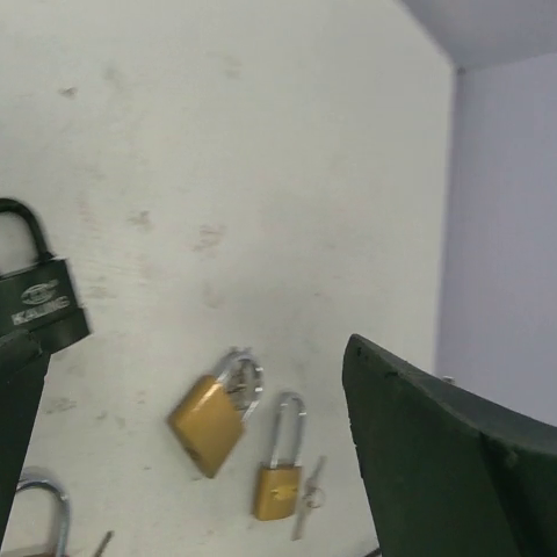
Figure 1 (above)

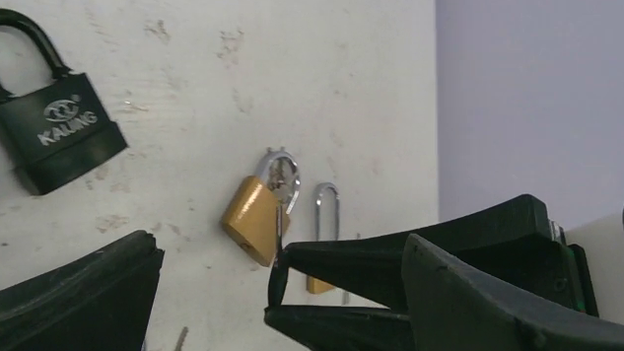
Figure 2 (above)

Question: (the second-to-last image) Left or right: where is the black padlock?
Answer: left

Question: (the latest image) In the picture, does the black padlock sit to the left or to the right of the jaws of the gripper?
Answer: left

